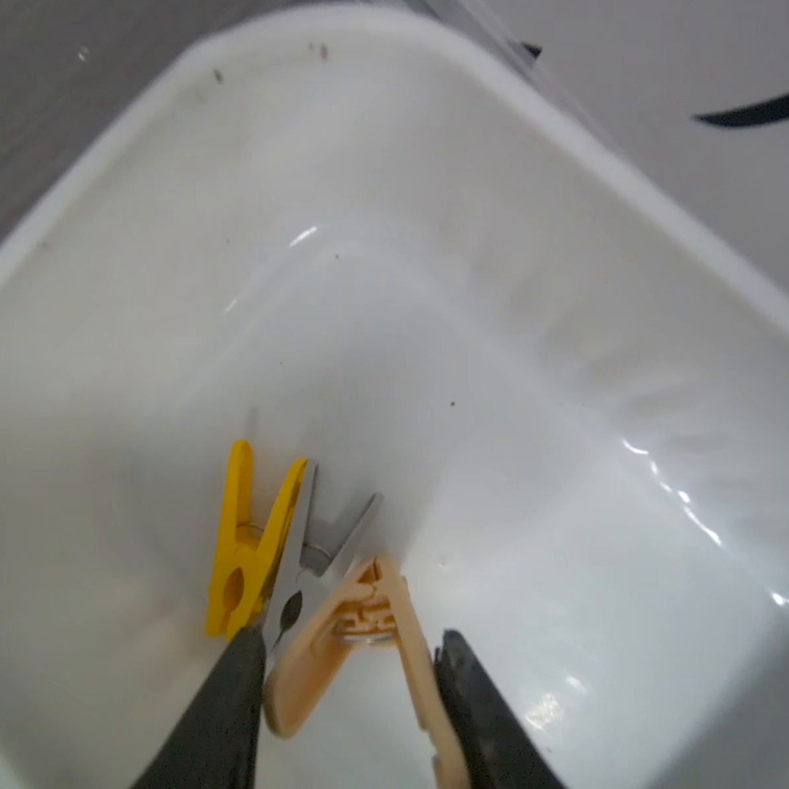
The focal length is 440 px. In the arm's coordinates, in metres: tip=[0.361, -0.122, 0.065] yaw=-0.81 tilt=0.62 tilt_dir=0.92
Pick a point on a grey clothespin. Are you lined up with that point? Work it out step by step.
Grey clothespin: pixel (292, 593)
Spot straight below the gripper: (375, 610)
Gap right in the image ≈ -0.026 m
Gap up in the image ≈ 0.001 m
Image right, in the arm's axes = (cos(yaw), sin(yaw)) = (cos(-0.81), sin(-0.81)) = (0.689, -0.724)
Image up, in the arm's axes = (-sin(yaw), cos(yaw)) = (0.724, 0.689)
Move = gap right * image right + gap up * image up = -0.026 * (0.689, -0.724) + 0.001 * (0.724, 0.689) = (-0.017, 0.020) m
New position = tip + move = (0.361, -0.122) + (-0.017, 0.020) = (0.344, -0.102) m
Length of the move = sqrt((-0.017)^2 + 0.020^2) = 0.026 m
Lined up (within 0.02 m)? 0.026 >= 0.02, so no
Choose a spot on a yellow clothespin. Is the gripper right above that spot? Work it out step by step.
Yellow clothespin: pixel (248, 546)
Spot straight below the gripper: (375, 610)
Gap right in the image ≈ -0.040 m
Gap up in the image ≈ 0.015 m
Image right, in the arm's axes = (cos(yaw), sin(yaw)) = (cos(-0.81), sin(-0.81)) = (0.689, -0.724)
Image up, in the arm's axes = (-sin(yaw), cos(yaw)) = (0.724, 0.689)
Move = gap right * image right + gap up * image up = -0.040 * (0.689, -0.724) + 0.015 * (0.724, 0.689) = (-0.017, 0.039) m
New position = tip + move = (0.361, -0.122) + (-0.017, 0.039) = (0.344, -0.083) m
Length of the move = sqrt((-0.017)^2 + 0.039^2) = 0.043 m
Lined up (within 0.02 m)? 0.043 >= 0.02, so no
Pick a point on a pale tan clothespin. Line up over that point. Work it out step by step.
Pale tan clothespin: pixel (342, 615)
Spot straight below the gripper: (375, 610)
Gap right in the image ≈ -0.009 m
Gap up in the image ≈ -0.001 m
Image right, in the arm's axes = (cos(yaw), sin(yaw)) = (cos(-0.81), sin(-0.81)) = (0.689, -0.724)
Image up, in the arm's axes = (-sin(yaw), cos(yaw)) = (0.724, 0.689)
Move = gap right * image right + gap up * image up = -0.009 * (0.689, -0.724) + (-0.001) * (0.724, 0.689) = (-0.007, 0.006) m
New position = tip + move = (0.361, -0.122) + (-0.007, 0.006) = (0.354, -0.116) m
Length of the move = sqrt((-0.007)^2 + 0.006^2) = 0.009 m
Lined up to begin with (within 0.02 m)? 0.009 < 0.02, so yes
